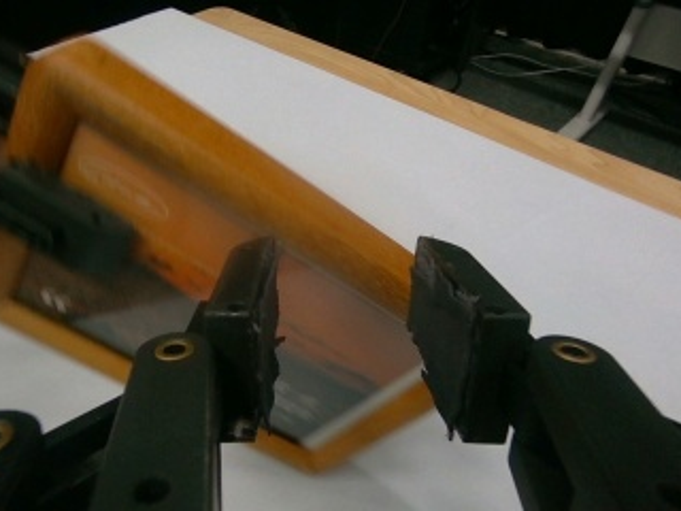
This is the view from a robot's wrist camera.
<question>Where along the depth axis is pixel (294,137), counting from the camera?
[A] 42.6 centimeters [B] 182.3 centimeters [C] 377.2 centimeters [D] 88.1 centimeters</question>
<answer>A</answer>
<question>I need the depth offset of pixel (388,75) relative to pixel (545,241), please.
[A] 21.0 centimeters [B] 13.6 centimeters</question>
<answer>A</answer>
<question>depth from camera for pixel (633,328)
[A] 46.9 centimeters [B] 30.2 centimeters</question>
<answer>B</answer>
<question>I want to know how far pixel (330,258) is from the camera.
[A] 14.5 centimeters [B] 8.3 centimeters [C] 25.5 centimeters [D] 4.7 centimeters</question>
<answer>A</answer>
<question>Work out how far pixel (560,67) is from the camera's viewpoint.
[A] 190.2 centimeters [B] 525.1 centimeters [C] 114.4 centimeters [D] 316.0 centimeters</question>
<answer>A</answer>
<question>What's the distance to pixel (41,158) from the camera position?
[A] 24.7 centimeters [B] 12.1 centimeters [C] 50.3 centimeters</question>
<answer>B</answer>
